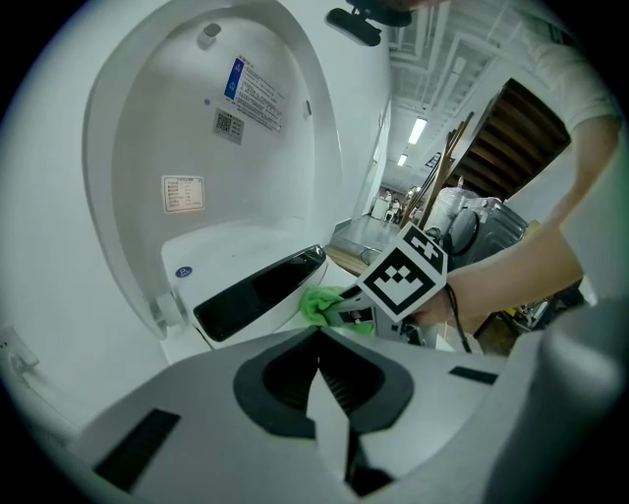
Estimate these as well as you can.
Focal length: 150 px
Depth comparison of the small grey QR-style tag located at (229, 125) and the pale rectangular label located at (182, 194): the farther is the small grey QR-style tag.
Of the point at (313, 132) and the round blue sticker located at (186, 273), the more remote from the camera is the point at (313, 132).
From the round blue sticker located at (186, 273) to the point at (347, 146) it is 108.0 centimeters.
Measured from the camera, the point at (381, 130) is 169.8 centimeters away.
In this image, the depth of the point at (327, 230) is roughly 120.6 centimeters.
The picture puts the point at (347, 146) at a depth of 84.7 centimeters.
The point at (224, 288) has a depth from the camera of 14.7 centimeters.
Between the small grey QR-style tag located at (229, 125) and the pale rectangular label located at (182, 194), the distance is 11.5 centimeters.
